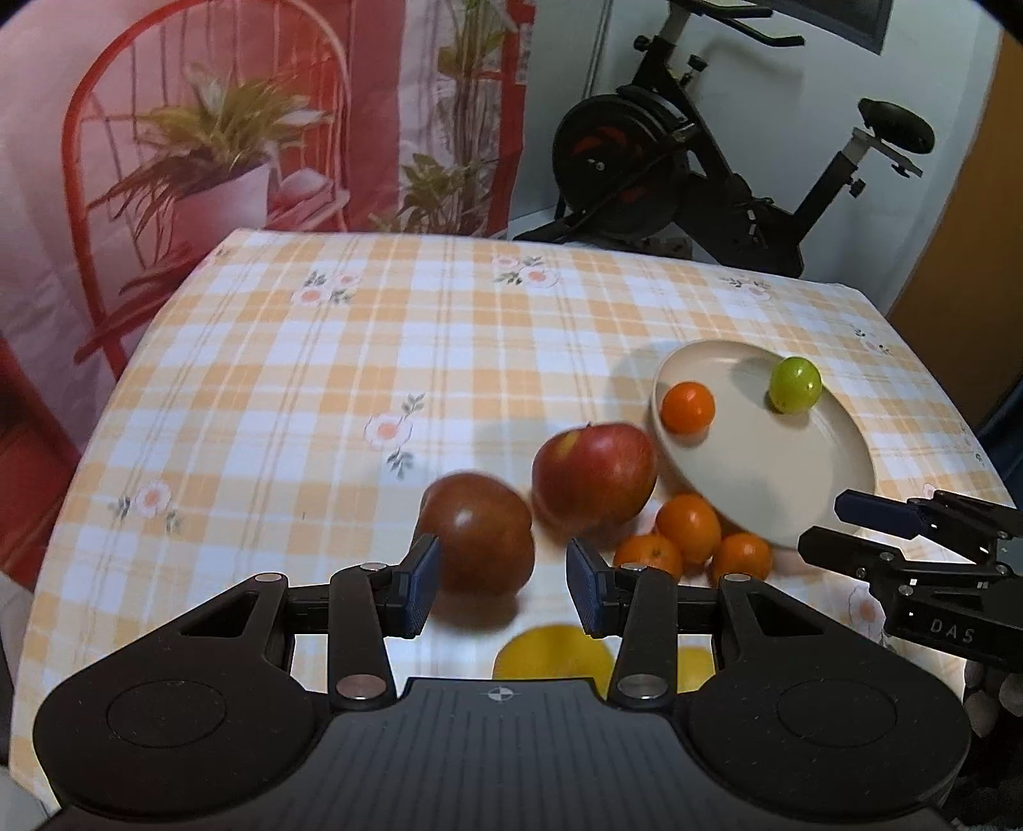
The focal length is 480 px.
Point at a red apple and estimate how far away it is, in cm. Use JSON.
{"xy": [594, 474], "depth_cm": 23.4}
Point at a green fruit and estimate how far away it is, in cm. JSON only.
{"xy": [793, 390], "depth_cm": 31.8}
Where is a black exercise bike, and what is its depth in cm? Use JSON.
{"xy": [626, 180], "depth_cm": 123.2}
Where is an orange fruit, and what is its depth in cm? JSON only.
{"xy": [687, 518], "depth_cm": 24.3}
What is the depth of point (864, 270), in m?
1.069
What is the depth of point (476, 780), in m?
0.043
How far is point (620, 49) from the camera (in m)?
1.196
